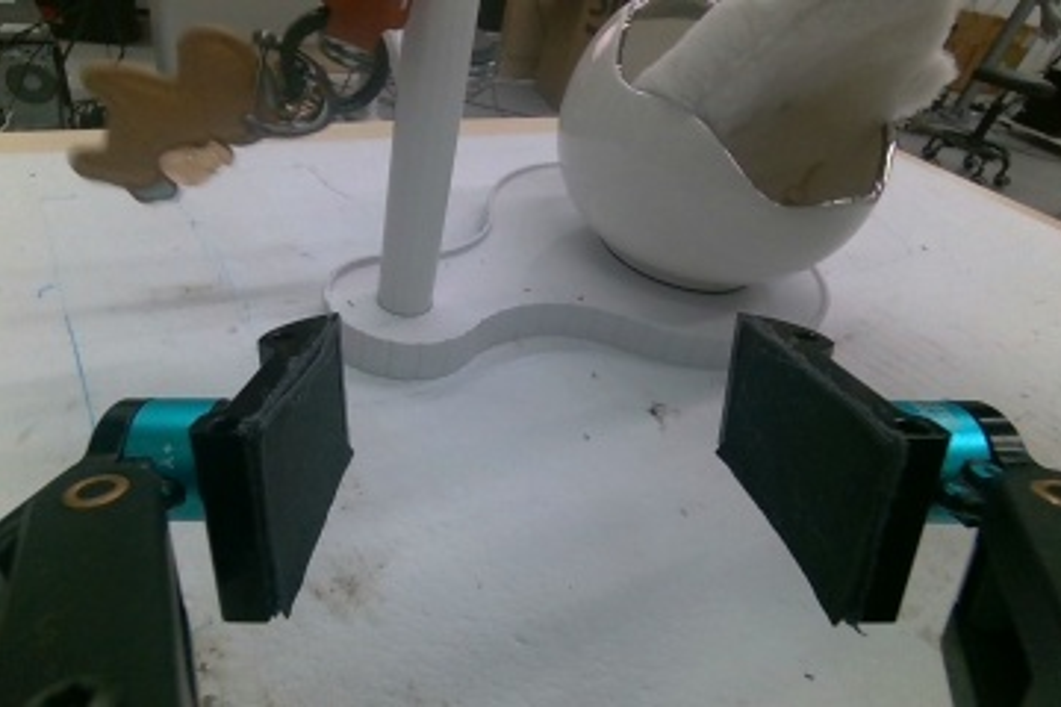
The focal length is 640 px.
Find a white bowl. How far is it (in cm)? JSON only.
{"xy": [723, 178], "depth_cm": 22.3}
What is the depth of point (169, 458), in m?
0.072
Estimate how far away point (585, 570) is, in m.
0.175
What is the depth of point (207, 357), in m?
0.212
